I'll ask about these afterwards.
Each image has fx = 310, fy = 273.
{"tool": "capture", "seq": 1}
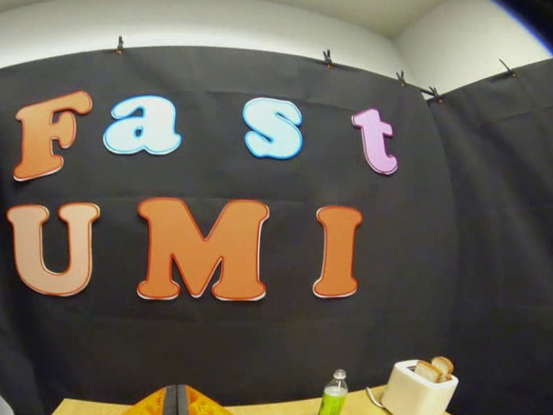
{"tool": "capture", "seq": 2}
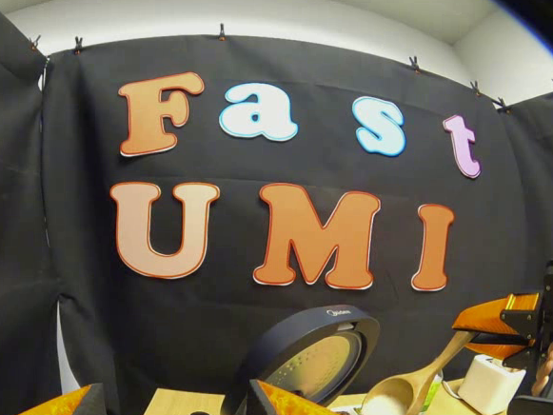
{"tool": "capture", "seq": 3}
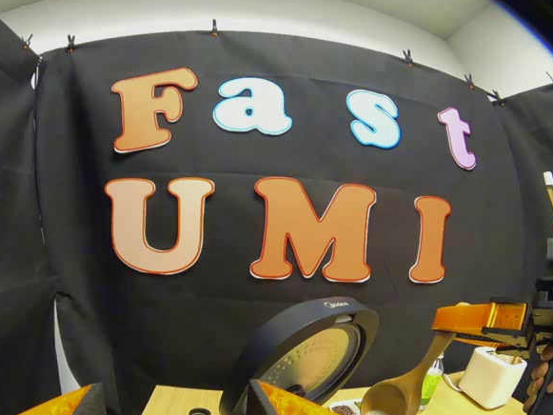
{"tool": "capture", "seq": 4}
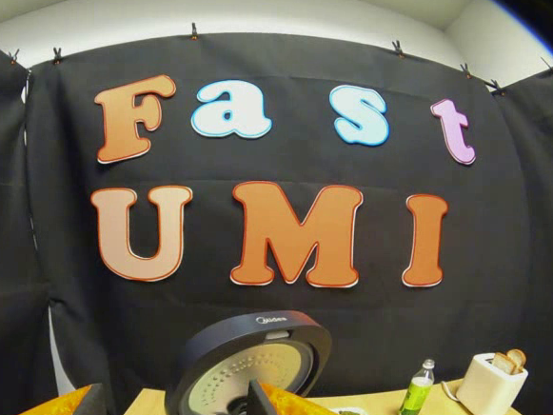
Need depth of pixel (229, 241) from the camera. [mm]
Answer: 813
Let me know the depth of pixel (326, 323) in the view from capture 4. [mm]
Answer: 815
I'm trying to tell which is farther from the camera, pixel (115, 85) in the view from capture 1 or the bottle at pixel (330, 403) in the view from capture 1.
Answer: pixel (115, 85) in the view from capture 1
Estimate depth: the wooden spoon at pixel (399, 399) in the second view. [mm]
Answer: 277
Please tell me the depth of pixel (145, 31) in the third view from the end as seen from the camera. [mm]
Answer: 907
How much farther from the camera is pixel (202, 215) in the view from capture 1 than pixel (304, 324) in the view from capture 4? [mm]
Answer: 490
